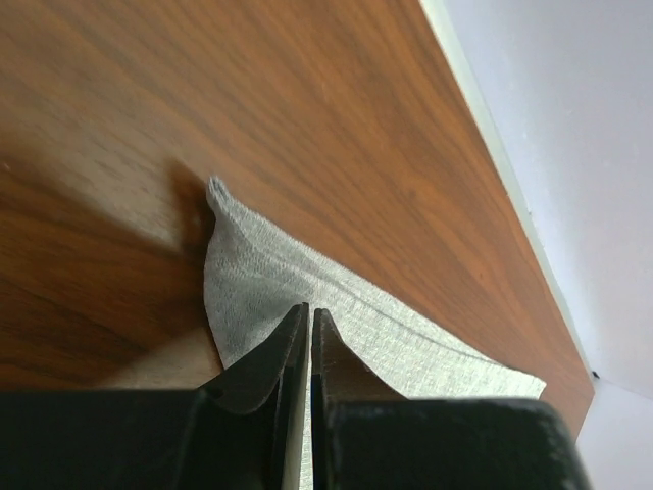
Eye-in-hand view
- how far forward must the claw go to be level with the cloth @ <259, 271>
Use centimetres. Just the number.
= 0.7
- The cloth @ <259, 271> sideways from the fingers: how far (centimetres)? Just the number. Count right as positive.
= -1.8
